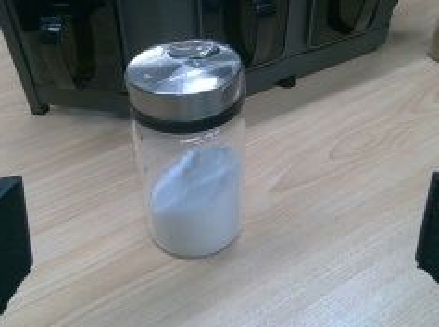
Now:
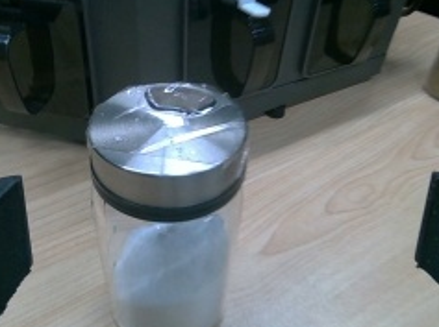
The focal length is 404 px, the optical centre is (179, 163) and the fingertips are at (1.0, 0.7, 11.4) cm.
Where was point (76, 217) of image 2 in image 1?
[119, 170]
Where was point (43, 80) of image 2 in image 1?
[86, 64]
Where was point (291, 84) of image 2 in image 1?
[298, 55]
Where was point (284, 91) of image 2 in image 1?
[292, 62]
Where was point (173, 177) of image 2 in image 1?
[187, 95]
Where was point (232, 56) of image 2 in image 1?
[242, 32]
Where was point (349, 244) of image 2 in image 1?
[349, 180]
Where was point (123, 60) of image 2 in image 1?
[150, 38]
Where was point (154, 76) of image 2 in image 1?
[173, 39]
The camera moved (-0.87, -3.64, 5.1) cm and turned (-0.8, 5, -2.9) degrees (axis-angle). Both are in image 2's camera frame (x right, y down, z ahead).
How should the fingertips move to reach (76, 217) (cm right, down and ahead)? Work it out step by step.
Same point in image 1: (119, 170)
Lens distortion: small
Corrected for the turn = (119, 170) rotated by (0.8, -5, 2.9) degrees = (82, 160)
Shift in y = 160 - 217 = -57 px
Pixels from centre = 160 - 163 = -3 px
Depth = (focal length * move down - pixels from centre * move ahead) / shift = (404 * (-3.64) - (-3) * 5.1) / (-57) = (-1470.56 - (-15.3)) / (-57) = -1455.26 / (-57) = 25.5 cm
Right of the camera = (x - centre x) * depth / focal length = (76 - 179) * 25.5 / 404 = -6.5 cm
Down from the camera = (y - centre y) * depth / focal length = (217 - 163) * 25.5 / 404 = 3.4 cm
Offset = (right, down, depth) - fingertips = (-6.5, 3.4, 25.5) - (1.0, 0.7, 11.4) = (-7.5, 2.7, 14.1) cm
Would the fingertips close on that exact spot? no
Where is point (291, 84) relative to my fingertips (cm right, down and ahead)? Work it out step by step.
Same point in image 1: (298, 55)
Lens distortion: small
Corrected for the turn = (298, 55) rotated by (0.8, -5, 2.9) degrees = (266, 57)
Shift in y = 57 - 84 = -27 px
Pixels from centre = 57 - 163 = -106 px
Depth = (focal length * move down - pixels from centre * move ahead) / shift = (404 * (-3.64) - (-106) * 5.1) / (-27) = (-1470.56 - (-540.6)) / (-27) = -929.96 / (-27) = 34.4 cm
Right of the camera = (x - centre x) * depth / focal length = (291 - 179) * 34.4 / 404 = 9.5 cm
Down from the camera = (y - centre y) * depth / focal length = (84 - 163) * 34.4 / 404 = -6.7 cm
Offset = (right, down, depth) - fingertips = (9.5, -6.7, 34.4) - (1.0, 0.7, 11.4) = (8.5, -7.4, 23.0) cm
Would the fingertips close on that exact spot? no
